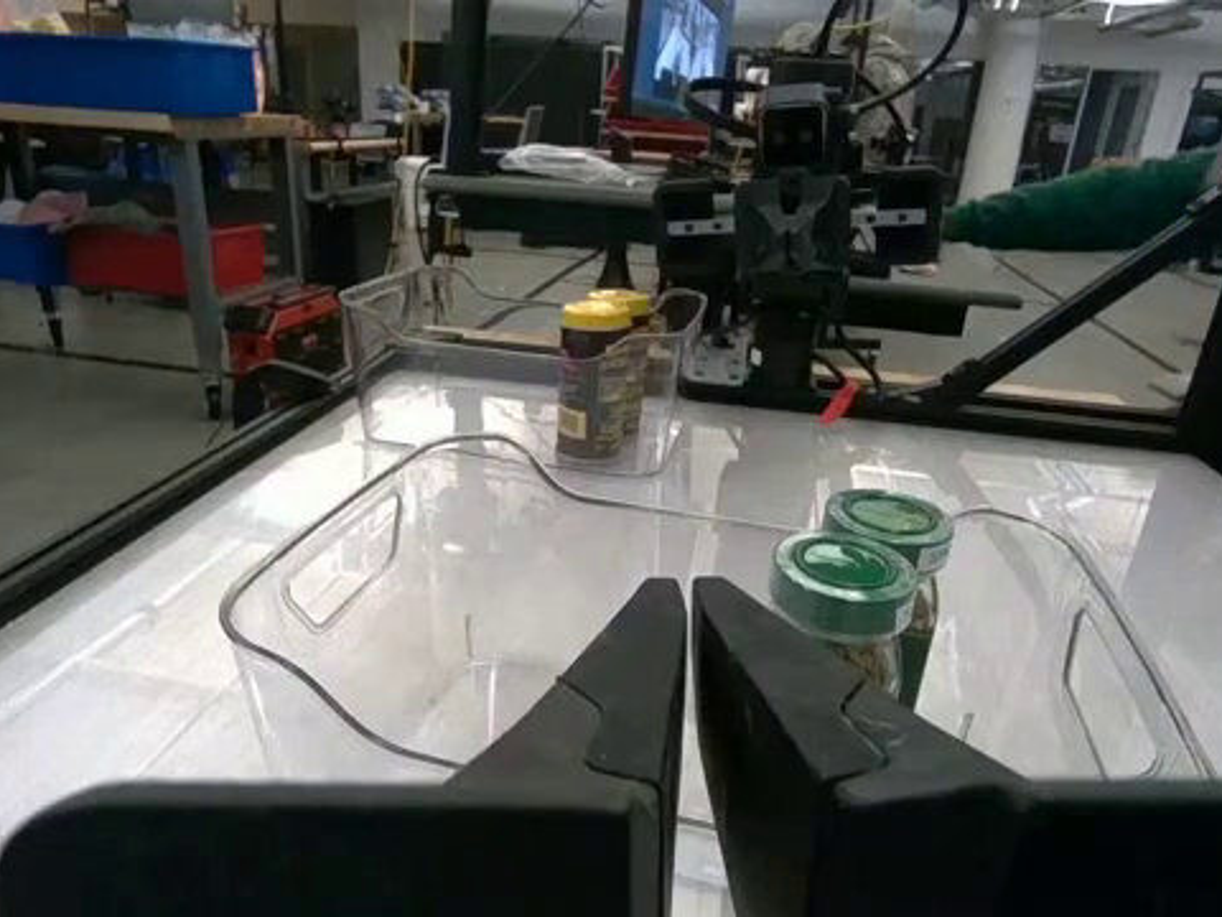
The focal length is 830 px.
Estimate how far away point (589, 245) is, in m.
1.17
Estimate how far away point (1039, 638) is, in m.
0.42
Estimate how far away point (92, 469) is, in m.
2.54
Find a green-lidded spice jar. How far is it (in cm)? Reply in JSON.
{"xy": [841, 576], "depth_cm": 25.1}
